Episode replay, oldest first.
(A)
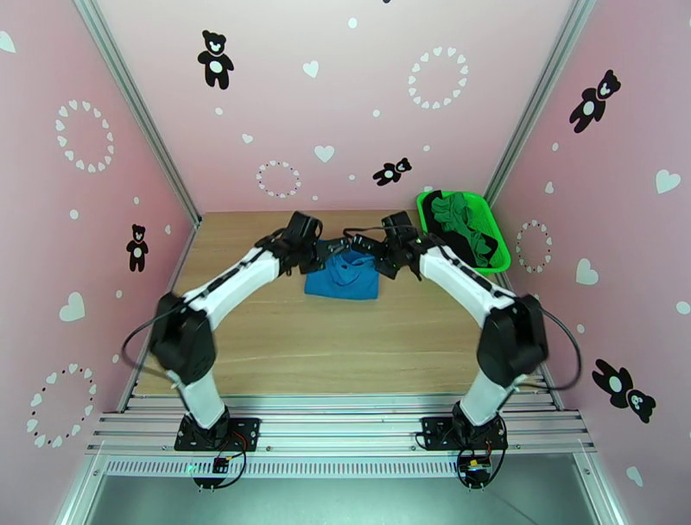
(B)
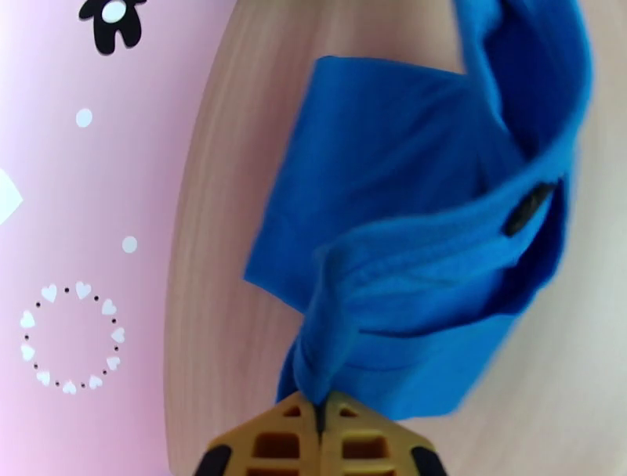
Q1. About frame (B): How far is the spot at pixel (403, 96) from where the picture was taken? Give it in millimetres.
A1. The camera is 235 millimeters from the spot at pixel (403, 96).

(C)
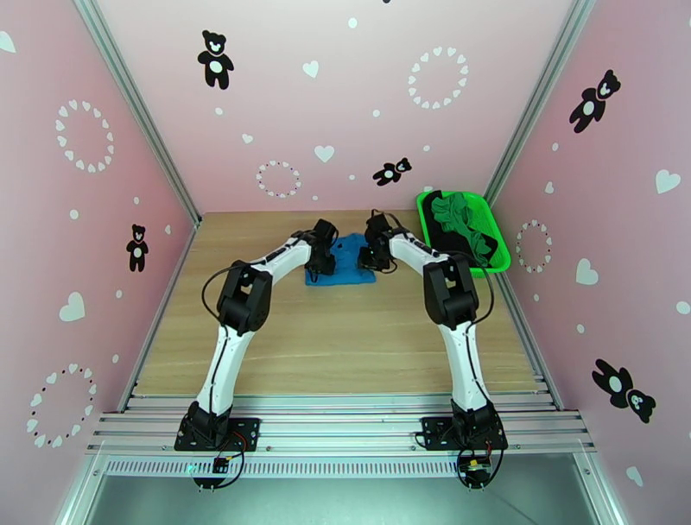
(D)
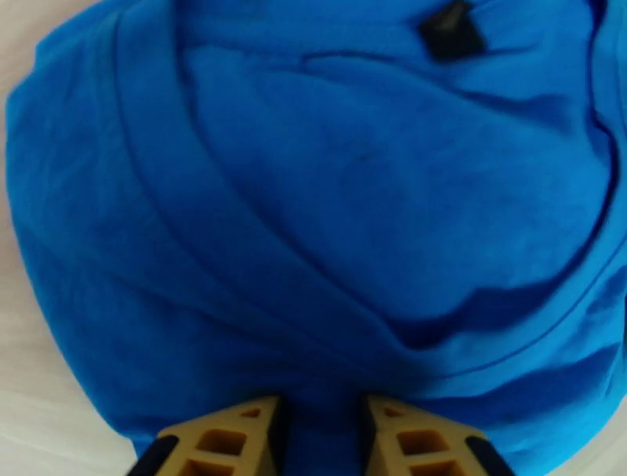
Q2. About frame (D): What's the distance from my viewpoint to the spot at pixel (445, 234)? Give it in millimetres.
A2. Roughly 78 millimeters from the viewpoint.

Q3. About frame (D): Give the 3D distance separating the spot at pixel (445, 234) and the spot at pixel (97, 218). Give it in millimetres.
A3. My estimate is 90 millimeters.

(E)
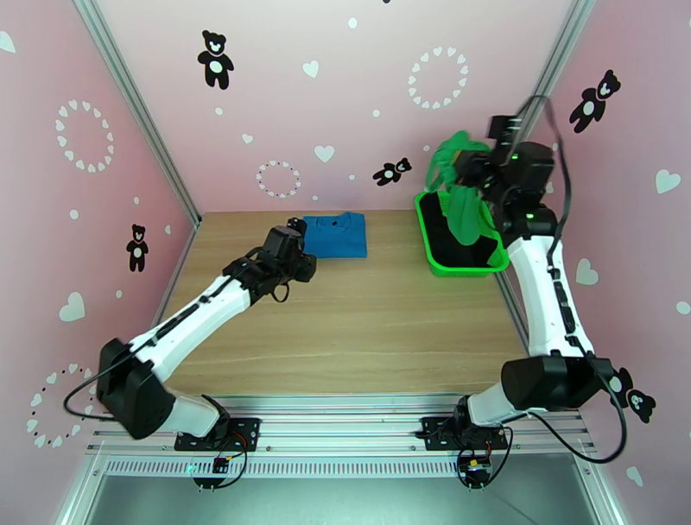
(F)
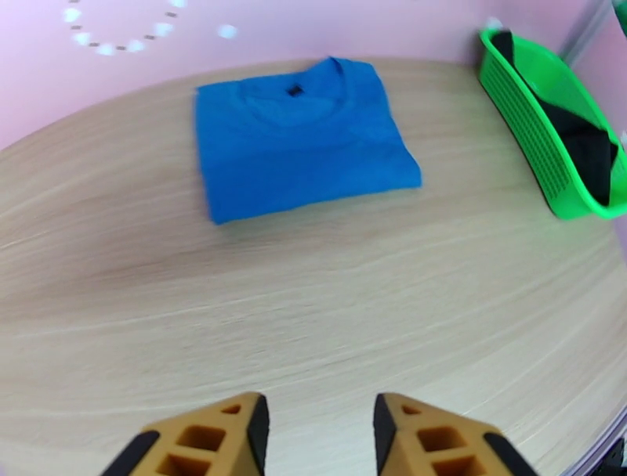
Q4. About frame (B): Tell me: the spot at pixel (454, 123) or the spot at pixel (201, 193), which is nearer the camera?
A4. The spot at pixel (454, 123), I think.

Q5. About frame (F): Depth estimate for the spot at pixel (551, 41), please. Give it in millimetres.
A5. Its depth is about 439 millimeters.

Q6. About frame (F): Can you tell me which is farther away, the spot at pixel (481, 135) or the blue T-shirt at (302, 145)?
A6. The spot at pixel (481, 135) is the farther one.

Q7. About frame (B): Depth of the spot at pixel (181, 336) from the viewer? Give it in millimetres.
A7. The camera is 414 millimeters from the spot at pixel (181, 336).

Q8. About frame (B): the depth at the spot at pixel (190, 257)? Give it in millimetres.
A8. Approximately 398 millimeters.

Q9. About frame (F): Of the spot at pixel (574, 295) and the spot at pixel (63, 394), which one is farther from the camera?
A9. Probably the spot at pixel (574, 295).

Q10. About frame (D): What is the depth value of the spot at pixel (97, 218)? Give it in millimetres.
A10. That's 72 millimeters.

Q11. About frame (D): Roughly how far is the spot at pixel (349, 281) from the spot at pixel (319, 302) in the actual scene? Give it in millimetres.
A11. About 9 millimeters, straight-line.

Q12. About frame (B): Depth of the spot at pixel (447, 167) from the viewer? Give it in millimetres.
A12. Close to 214 millimeters.

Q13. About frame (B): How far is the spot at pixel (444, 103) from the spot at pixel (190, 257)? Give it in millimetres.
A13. Straight line: 337 millimeters.

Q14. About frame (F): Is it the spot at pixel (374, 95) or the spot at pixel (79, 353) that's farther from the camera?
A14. That would be the spot at pixel (374, 95).

